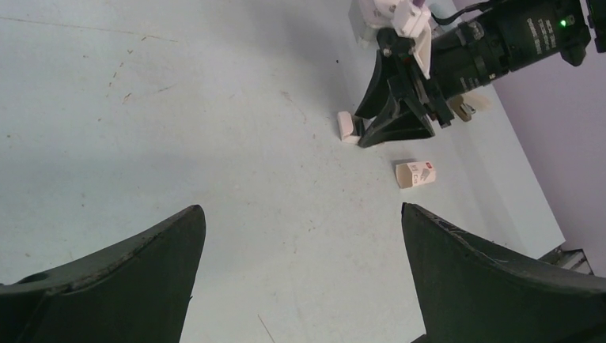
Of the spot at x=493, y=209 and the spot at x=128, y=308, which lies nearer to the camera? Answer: The spot at x=128, y=308.
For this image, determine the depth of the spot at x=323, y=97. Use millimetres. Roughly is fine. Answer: 386 mm.
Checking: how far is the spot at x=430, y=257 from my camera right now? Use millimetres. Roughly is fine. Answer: 114 mm.
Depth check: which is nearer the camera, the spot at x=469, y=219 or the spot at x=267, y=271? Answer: The spot at x=267, y=271.
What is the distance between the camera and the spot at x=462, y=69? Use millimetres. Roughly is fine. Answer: 281 mm.
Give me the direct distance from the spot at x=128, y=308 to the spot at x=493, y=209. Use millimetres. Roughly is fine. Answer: 564 mm.
